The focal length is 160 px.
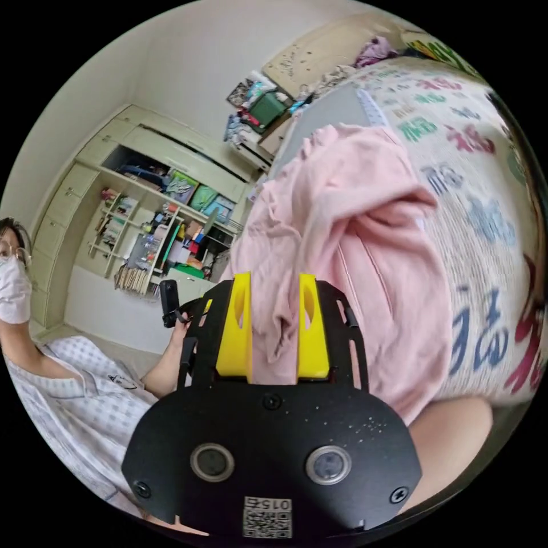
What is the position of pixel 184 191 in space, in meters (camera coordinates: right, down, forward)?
(-1.191, -1.141, 1.767)

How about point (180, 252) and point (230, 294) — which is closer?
point (230, 294)

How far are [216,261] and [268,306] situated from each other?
2.319 meters

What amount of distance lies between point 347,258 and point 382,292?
0.067 m

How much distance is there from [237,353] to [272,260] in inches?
11.31

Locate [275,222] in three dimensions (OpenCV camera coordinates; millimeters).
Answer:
(3, -143, 401)

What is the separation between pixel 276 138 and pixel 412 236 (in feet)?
5.870

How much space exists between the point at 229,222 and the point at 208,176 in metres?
0.755

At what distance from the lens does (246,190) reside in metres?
2.282

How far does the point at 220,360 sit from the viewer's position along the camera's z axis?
2.47 inches

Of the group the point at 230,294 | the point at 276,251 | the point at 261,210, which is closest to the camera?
the point at 230,294

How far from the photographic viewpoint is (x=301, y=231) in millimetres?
302

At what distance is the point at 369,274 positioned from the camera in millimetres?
180

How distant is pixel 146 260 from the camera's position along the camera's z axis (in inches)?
64.77

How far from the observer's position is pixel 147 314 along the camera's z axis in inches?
74.37

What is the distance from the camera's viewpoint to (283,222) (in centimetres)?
36.9

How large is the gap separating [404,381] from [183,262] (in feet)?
7.830

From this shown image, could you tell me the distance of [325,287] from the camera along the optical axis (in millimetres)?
101

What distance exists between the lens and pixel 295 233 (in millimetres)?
313

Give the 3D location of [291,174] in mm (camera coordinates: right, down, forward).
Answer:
(55, -329, 455)

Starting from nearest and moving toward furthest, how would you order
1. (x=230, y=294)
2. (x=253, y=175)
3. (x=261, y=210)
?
(x=230, y=294)
(x=261, y=210)
(x=253, y=175)

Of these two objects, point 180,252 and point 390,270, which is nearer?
point 390,270

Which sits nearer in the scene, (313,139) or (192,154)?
(313,139)
